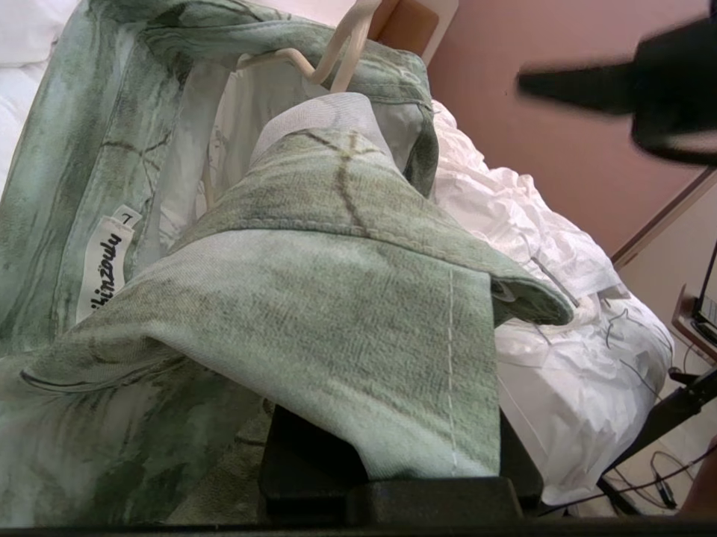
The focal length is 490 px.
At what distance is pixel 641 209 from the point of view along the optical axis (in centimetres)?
235.4

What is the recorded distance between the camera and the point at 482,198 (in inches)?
44.34

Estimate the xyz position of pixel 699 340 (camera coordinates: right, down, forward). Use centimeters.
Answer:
(69.2, 14.8, 104.2)

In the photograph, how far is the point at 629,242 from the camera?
2.41 meters

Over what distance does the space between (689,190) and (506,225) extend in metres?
1.68

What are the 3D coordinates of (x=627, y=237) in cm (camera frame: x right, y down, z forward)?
(126.5, -14.5, 240.6)

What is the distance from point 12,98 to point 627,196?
243.6cm

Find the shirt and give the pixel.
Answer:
(324, 297)

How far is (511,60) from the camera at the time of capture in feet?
7.81

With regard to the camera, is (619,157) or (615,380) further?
(619,157)

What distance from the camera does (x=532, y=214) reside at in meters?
1.36

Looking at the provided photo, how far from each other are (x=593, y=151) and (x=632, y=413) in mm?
1616

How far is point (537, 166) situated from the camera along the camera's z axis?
2.46m

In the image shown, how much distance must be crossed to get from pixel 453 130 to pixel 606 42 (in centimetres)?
109.9

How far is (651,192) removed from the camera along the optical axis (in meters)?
2.32

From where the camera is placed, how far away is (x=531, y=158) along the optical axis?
8.090ft

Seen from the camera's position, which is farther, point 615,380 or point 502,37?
point 502,37

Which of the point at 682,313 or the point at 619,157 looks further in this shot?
the point at 619,157
